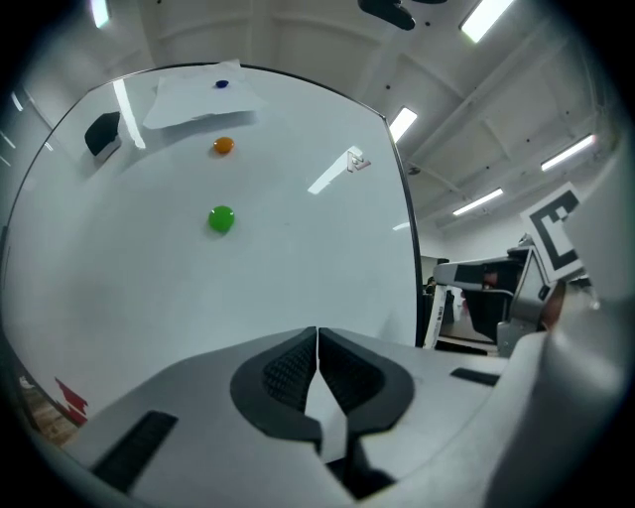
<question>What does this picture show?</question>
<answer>It shows a gripper in front of a whiteboard that has a few coloured round pieces and a white sheet on it, in a bright indoor room.</answer>
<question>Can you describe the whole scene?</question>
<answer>A wide-angle camera looks past a gripper with dark fingers at a large white board with a dark edge. On the board are a green round piece, an orange round piece, a white sheet held by a small dark blue piece, and a dark block-like object. To the right is a room with ceiling lights, some equipment and a panel with a black-and-white square marker.</answer>
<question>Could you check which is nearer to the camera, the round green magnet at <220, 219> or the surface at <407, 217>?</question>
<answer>round green magnet at <220, 219></answer>
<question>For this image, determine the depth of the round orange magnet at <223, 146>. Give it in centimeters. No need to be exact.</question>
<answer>17</answer>
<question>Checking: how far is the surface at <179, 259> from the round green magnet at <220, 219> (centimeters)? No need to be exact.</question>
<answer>7</answer>
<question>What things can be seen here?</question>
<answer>A whiteboard, green, orange and dark blue round pieces, a white sheet, a dark block-like object, a gripper, ceiling lights, and a black-and-white marker panel.</answer>
